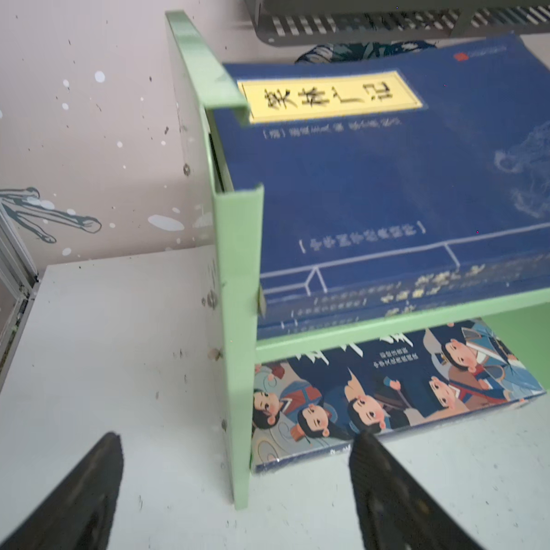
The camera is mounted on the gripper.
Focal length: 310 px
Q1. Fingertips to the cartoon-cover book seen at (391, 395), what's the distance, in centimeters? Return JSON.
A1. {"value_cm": 19.4}

